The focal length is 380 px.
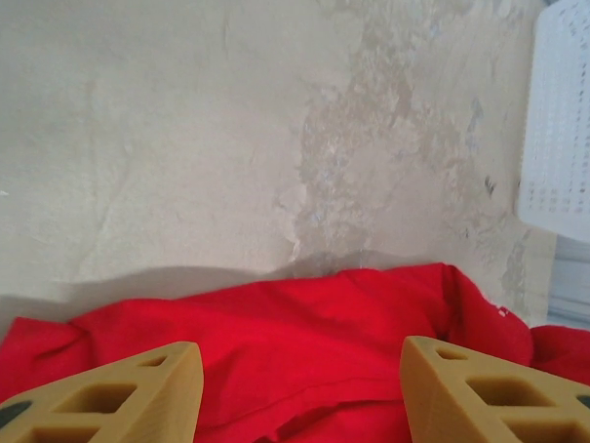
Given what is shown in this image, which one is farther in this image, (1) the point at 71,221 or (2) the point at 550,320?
(2) the point at 550,320

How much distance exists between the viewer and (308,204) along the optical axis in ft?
0.810

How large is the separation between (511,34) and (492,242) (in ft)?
0.816

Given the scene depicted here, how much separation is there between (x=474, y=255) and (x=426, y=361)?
393mm

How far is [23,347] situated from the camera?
13.9cm

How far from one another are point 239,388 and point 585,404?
176 mm

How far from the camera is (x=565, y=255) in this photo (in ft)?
2.298

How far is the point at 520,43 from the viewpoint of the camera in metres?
0.465

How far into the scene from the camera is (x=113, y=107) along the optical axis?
163mm

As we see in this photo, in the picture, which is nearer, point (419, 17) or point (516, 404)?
point (516, 404)

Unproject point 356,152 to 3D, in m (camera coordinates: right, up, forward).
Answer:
(0.044, 0.050, 0.274)

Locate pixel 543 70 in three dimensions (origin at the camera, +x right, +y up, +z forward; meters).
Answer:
(0.313, 0.190, 0.471)

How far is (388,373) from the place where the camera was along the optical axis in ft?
0.945

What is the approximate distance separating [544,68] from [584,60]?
4.7 cm

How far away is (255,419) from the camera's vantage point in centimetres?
21.8

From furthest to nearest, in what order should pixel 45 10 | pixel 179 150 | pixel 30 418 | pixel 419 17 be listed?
pixel 419 17
pixel 179 150
pixel 45 10
pixel 30 418

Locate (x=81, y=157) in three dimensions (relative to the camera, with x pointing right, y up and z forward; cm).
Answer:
(-8.9, 2.7, 15.6)

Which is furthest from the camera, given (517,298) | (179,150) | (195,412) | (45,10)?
(517,298)

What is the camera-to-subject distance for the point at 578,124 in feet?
1.407

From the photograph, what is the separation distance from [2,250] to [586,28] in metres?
0.577

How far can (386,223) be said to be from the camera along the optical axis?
307mm

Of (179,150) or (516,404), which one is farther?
(179,150)

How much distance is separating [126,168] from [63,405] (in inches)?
4.82
